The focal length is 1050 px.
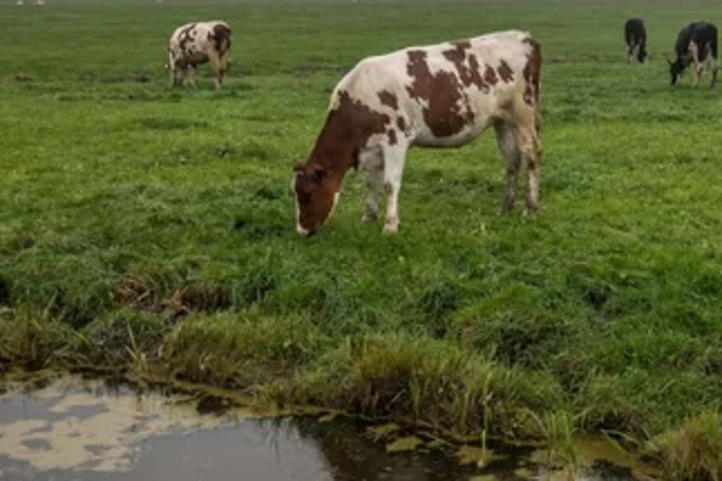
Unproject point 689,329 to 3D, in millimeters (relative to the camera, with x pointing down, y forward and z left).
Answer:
(909, 10361, -3309)

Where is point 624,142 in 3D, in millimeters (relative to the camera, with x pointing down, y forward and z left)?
(-1938, 20275, -5216)

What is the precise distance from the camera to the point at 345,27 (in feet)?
227

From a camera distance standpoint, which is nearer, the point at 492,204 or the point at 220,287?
the point at 220,287

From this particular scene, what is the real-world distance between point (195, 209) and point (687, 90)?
772 inches

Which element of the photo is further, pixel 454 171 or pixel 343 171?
pixel 454 171

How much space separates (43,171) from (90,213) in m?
3.47

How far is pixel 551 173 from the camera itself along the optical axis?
1707 centimetres

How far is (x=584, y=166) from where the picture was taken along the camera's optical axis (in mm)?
17644

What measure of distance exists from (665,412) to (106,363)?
220 inches

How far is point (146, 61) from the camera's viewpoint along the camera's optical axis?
43.8 meters

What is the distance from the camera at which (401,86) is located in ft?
45.9

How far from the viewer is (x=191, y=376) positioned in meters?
10.8

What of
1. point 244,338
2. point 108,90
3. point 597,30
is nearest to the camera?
point 244,338

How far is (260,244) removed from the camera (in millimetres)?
13396

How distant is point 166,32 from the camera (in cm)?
6455

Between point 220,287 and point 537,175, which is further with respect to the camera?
point 537,175

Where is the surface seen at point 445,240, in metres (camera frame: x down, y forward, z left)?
(0.00, 13.26, -1.08)

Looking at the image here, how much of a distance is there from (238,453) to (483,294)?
11.5ft

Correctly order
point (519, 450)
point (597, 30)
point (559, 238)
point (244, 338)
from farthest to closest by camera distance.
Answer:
point (597, 30), point (559, 238), point (244, 338), point (519, 450)

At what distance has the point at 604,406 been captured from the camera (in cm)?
928

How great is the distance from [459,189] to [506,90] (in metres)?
2.36

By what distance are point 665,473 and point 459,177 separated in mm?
9573
